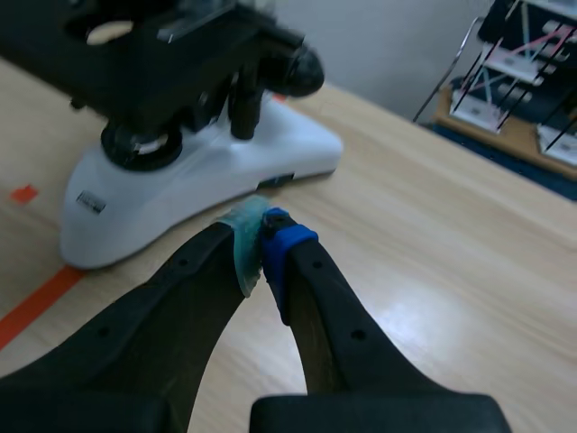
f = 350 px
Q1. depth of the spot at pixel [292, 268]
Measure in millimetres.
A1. 97 mm

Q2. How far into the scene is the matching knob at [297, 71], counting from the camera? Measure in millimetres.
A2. 273 mm

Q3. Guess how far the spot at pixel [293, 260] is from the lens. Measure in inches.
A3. 3.8 in

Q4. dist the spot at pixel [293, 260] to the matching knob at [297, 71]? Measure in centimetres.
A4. 21.6 cm

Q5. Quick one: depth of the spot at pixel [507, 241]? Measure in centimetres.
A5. 41.9 cm

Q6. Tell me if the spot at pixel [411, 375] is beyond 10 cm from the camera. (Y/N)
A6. N

